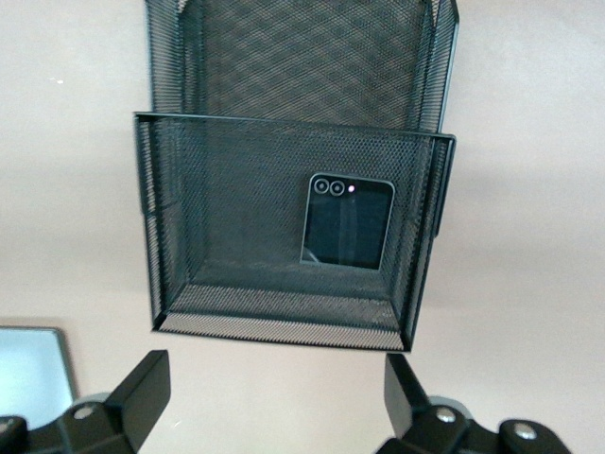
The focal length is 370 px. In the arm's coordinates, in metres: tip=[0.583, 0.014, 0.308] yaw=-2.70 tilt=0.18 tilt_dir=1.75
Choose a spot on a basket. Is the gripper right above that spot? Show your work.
Basket: pixel (284, 325)
Spot straight below the gripper: (299, 239)
Error right in the image ≈ -0.016 m
Error up in the image ≈ -0.091 m
Image right, in the arm's axes = (cos(yaw), sin(yaw)) = (cos(-2.70), sin(-2.70)) = (-0.904, -0.427)
Image up, in the arm's axes = (-sin(yaw), cos(yaw)) = (0.427, -0.904)
Move = error right × image right + error up × image up = -0.016 × (-0.904, -0.427) + (-0.091) × (0.427, -0.904) = (-0.024, 0.089) m
Goal = tip + move = (0.583, 0.014) + (-0.024, 0.089) = (0.559, 0.103) m
Distance to move = √((-0.024)² + 0.089²) = 0.092 m
Lined up (within 0.02 m)? 0.092 ≥ 0.02, so no
